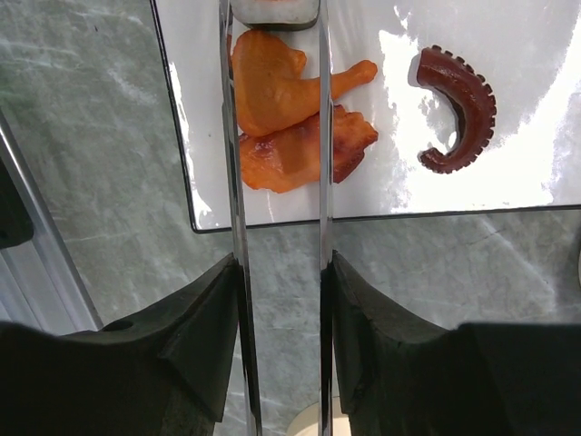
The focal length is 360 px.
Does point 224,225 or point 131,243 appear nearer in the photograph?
point 224,225

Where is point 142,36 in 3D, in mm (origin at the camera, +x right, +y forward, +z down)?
(-87, 199, -101)

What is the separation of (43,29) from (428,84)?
218 millimetres

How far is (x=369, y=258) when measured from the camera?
0.739ft

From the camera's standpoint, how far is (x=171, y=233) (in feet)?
0.779

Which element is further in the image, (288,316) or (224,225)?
(288,316)

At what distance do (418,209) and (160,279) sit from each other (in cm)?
17.8

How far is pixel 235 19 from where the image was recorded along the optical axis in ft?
0.574

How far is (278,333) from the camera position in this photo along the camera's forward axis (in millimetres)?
252

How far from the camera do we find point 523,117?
0.565 feet

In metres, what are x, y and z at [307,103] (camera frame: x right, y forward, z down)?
(0.005, 0.166, -0.053)

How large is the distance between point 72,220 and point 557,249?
311 mm

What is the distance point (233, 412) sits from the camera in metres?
0.283

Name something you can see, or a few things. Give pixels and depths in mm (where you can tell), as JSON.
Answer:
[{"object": "white plate", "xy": [508, 182], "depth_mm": 181}, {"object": "sushi-roll slice", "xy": [272, 11]}]

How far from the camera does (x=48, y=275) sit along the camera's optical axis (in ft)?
0.851

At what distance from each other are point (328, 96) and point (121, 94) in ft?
0.418

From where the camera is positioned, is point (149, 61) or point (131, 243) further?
point (131, 243)

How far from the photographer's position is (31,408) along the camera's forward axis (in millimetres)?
37
